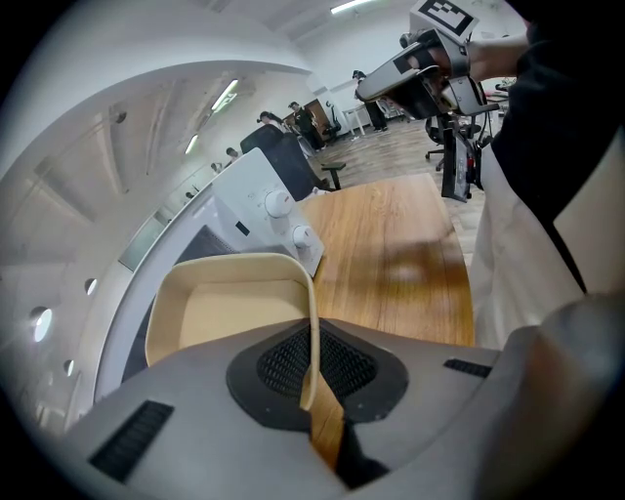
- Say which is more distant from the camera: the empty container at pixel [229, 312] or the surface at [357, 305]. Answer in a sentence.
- Of the empty container at pixel [229, 312] and the surface at [357, 305], the more distant from the viewpoint is the surface at [357, 305].
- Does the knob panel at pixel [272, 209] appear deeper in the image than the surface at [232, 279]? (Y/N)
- Y
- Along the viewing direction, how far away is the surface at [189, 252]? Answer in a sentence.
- The photo places the surface at [189, 252] at a depth of 15.1 centimetres.
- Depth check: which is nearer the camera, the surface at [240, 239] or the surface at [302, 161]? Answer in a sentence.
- Of the surface at [240, 239] and the surface at [302, 161], the one in front from the camera's view is the surface at [240, 239].
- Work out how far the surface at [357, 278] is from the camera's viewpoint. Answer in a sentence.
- Along the camera's viewing axis, the surface at [357, 278] is 26.9 centimetres out.
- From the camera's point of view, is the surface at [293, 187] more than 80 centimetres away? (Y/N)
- Y
